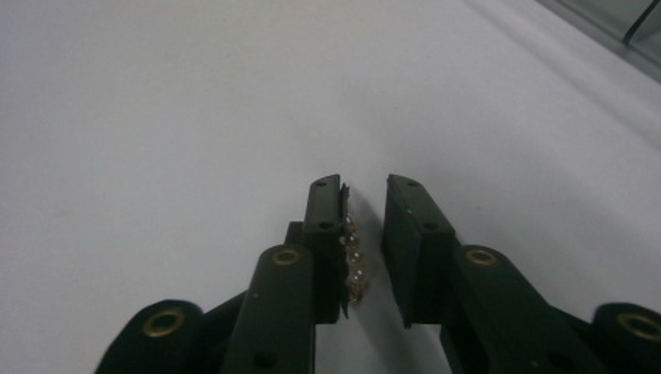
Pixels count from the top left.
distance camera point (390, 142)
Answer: I'd say 128 mm.
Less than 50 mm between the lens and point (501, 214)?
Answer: No
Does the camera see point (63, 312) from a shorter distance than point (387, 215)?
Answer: No
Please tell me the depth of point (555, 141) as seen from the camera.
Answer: I'd say 120 mm.
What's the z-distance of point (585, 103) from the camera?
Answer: The camera is 125 mm from point (585, 103).
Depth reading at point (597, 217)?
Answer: That's 107 mm.
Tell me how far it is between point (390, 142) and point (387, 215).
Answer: Just about 45 mm.
